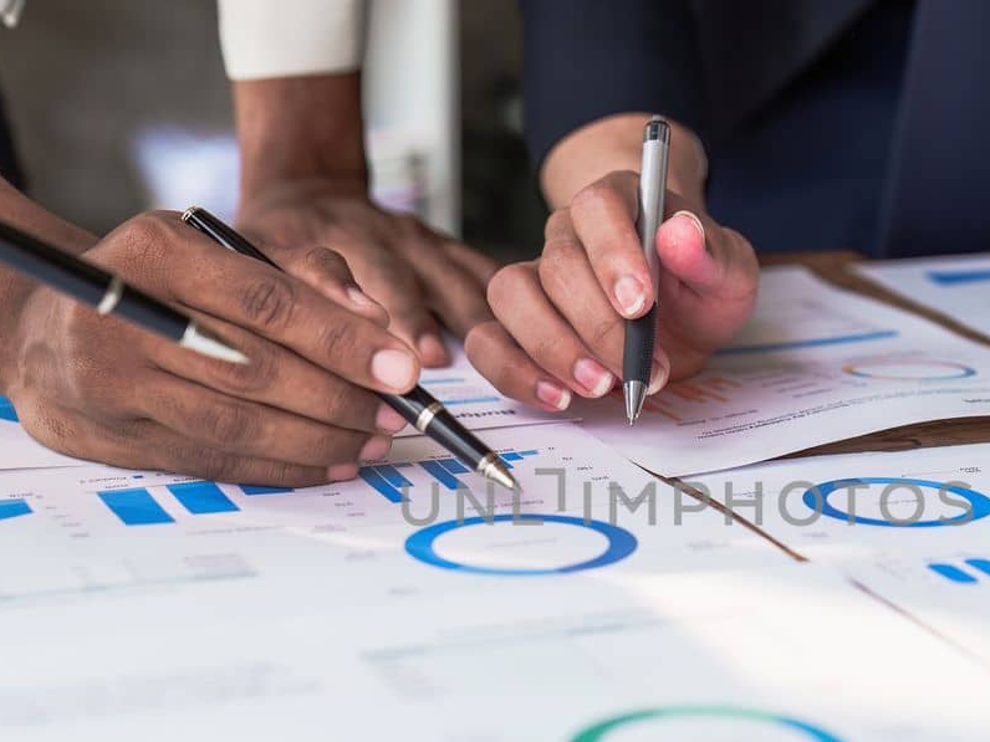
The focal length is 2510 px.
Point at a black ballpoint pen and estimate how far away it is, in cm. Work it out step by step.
Pixel: (401, 403)
Edge pixels: (194, 208), (516, 486)
Apparent span = √((516 − 194)² + (486 − 208)²) = 425 px
Physical span ≈ 12.3 cm
Depth = focal length × physical span ÷ apparent span = 2510 × 12.3 ÷ 425 = 72.6 cm
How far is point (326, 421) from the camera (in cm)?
71.5
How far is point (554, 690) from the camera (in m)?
0.578
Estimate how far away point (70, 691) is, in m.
0.573
